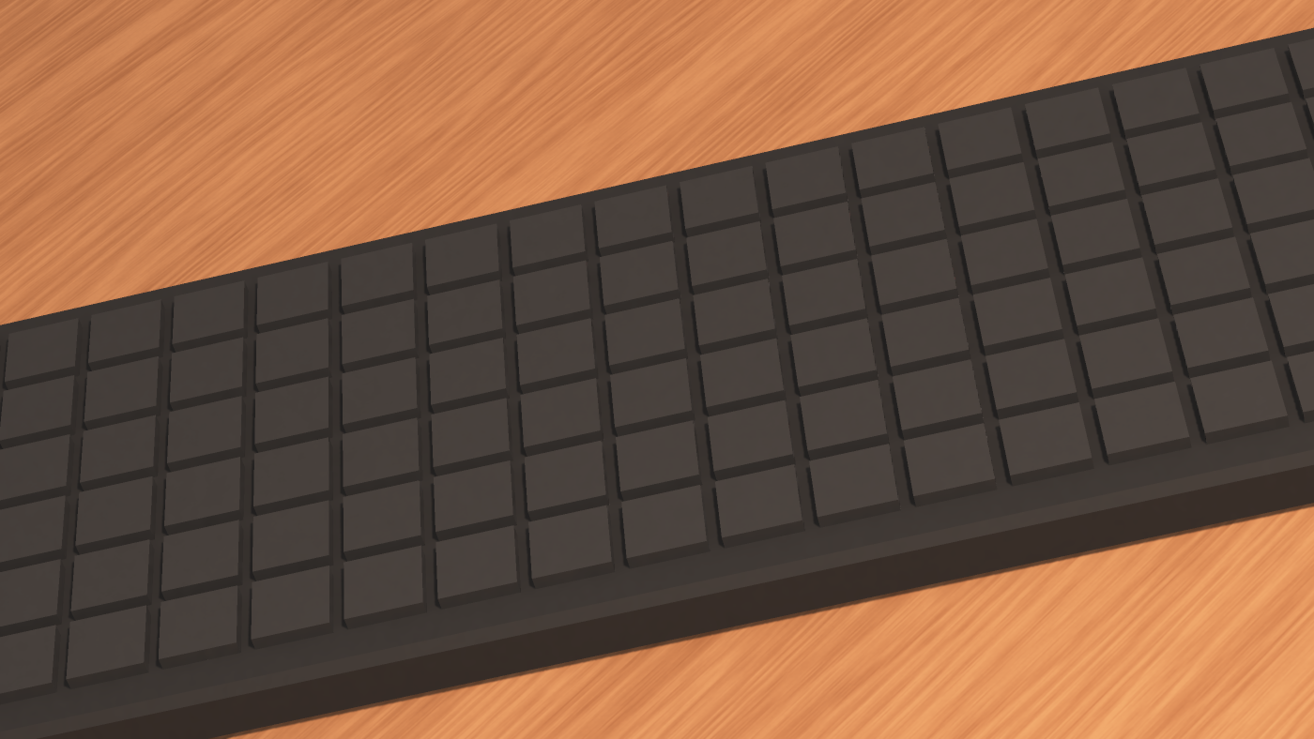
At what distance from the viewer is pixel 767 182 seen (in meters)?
0.803

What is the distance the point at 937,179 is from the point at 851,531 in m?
0.103

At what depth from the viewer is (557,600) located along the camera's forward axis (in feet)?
2.375

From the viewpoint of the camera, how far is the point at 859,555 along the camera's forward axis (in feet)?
2.347

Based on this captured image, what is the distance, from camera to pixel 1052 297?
750 millimetres

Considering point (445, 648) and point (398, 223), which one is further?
point (398, 223)

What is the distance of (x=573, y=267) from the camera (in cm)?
79.2

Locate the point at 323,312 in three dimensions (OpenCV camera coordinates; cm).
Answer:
(-7.2, -1.2, 80.1)

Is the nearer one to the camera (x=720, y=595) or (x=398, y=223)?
(x=720, y=595)

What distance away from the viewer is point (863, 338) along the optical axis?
29.71 inches

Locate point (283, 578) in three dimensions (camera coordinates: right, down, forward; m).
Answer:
(-0.074, 0.042, 0.742)

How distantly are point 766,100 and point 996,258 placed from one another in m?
0.102

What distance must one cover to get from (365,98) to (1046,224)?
0.621ft

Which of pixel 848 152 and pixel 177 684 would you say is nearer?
pixel 177 684

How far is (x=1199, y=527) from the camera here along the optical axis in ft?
2.356

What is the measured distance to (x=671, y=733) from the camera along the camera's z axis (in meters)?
0.710

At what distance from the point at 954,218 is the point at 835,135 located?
0.060m

